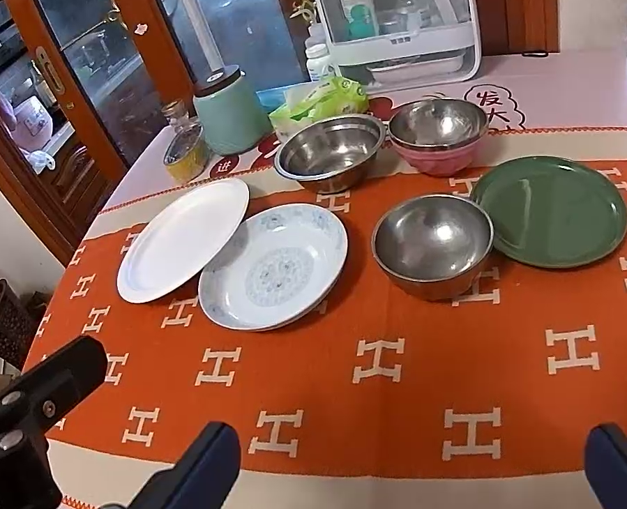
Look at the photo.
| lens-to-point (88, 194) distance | 62.7 inches |
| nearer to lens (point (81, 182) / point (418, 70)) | Point (418, 70) |
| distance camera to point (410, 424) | 12.5 inches |
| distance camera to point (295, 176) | 20.6 inches |
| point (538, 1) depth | 24.7 inches |
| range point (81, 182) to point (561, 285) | 68.1 inches |
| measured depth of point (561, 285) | 13.8 inches |
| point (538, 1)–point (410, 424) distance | 30.5 inches |
